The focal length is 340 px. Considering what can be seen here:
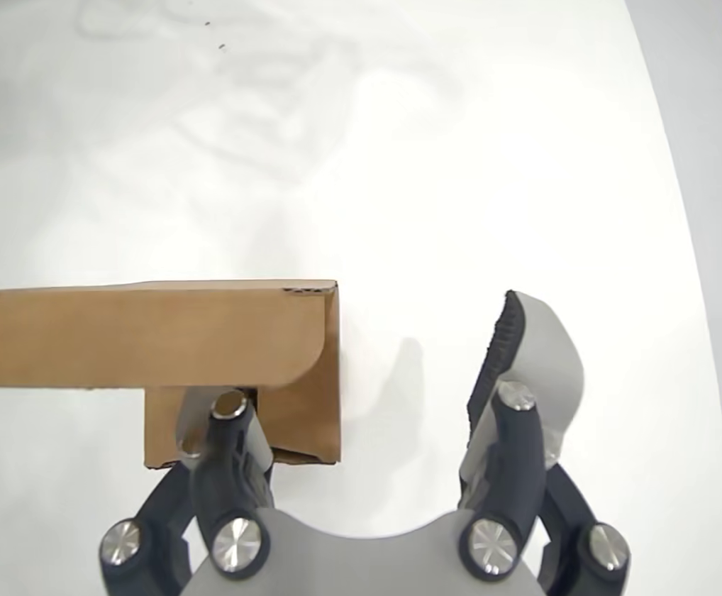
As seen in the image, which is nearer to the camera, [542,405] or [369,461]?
[542,405]

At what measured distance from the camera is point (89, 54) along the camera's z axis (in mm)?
250

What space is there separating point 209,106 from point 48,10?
0.164m

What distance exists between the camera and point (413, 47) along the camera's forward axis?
0.848 feet

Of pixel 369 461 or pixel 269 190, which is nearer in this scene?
pixel 369 461

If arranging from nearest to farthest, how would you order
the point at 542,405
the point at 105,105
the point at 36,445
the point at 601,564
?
1. the point at 601,564
2. the point at 542,405
3. the point at 36,445
4. the point at 105,105

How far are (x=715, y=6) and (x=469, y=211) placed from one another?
0.395 m

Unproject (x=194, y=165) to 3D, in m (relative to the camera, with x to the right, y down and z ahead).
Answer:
(-0.116, -0.092, 0.241)

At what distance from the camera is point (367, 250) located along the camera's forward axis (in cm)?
23.8

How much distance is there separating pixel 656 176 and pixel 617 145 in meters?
0.042

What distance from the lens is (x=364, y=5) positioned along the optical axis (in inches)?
10.30

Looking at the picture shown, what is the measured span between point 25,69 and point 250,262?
0.763 feet

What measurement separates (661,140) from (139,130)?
407mm

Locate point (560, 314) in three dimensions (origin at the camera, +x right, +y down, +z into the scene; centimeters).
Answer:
(14.4, 1.2, 23.7)

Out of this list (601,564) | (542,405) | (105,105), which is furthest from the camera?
(105,105)

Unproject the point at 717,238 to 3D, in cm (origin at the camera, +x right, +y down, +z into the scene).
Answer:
(30.5, -5.2, 25.7)

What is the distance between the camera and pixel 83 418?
0.715 feet

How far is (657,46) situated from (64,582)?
640mm

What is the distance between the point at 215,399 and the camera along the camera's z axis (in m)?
0.091

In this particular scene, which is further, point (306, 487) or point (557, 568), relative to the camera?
point (306, 487)

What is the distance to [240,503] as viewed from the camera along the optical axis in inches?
2.74

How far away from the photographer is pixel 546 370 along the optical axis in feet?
0.276

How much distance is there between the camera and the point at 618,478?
223 mm
